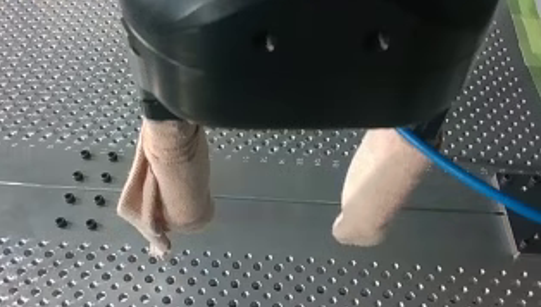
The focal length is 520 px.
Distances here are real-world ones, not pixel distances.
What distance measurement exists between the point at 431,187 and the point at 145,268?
30.7cm

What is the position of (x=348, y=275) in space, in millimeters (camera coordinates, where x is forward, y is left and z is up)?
(488, -73, -114)

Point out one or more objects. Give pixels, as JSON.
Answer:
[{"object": "cable", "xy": [485, 190]}]

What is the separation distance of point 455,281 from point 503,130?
0.726 feet

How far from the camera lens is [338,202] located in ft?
1.79

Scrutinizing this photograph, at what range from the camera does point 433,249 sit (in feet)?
1.68

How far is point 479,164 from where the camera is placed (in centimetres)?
58.6

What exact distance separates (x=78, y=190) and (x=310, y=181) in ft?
0.81

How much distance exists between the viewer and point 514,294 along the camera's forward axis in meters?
0.48

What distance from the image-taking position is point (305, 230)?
52.0 cm

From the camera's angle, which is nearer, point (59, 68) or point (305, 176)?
point (305, 176)

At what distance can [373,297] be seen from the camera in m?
0.47

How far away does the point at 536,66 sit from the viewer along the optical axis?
0.70 metres

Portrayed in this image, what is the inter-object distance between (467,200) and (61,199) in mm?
422

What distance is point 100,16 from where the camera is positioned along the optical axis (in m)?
0.75

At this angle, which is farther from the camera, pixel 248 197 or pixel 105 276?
pixel 248 197

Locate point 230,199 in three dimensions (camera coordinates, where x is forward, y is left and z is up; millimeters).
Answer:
(542, 42, -48)

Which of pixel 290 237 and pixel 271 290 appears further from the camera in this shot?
pixel 290 237
